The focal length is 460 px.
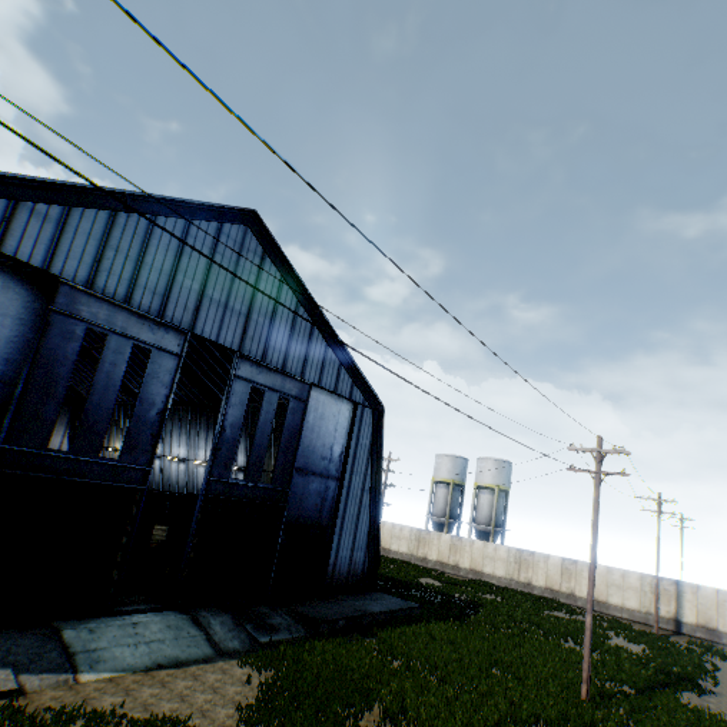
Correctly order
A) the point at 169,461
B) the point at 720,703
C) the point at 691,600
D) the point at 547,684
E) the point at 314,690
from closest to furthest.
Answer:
the point at 314,690 < the point at 547,684 < the point at 720,703 < the point at 691,600 < the point at 169,461

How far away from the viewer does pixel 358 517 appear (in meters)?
26.2

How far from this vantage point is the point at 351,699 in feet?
40.3

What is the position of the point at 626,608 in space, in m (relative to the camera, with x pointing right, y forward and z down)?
(20.93, 33.92, 19.60)

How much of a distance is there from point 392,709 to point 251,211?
19763 millimetres

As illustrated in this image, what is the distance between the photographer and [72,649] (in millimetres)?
13259

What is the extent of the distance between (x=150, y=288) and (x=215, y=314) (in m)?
2.75

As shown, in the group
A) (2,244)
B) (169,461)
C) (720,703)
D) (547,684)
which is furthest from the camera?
(169,461)

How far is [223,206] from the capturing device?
20185 millimetres

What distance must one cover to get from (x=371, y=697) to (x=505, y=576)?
104 feet

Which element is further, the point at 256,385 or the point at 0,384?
the point at 256,385

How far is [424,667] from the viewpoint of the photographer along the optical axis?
16.3m

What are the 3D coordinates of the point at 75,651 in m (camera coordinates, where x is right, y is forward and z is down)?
(-8.31, 13.19, 8.40)

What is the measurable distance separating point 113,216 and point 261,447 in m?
10.7

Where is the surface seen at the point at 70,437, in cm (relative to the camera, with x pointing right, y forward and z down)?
(-3540, 5738, 927)

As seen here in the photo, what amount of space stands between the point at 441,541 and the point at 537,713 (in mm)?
32689

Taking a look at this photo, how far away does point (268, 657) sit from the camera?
1515cm

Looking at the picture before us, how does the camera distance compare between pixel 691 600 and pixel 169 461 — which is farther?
pixel 169 461

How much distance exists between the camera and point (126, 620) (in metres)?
15.5

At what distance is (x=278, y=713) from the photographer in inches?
462

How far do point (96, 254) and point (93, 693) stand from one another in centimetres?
1337

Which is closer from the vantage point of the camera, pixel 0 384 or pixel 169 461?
pixel 0 384

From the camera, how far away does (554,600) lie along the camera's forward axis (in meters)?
36.4
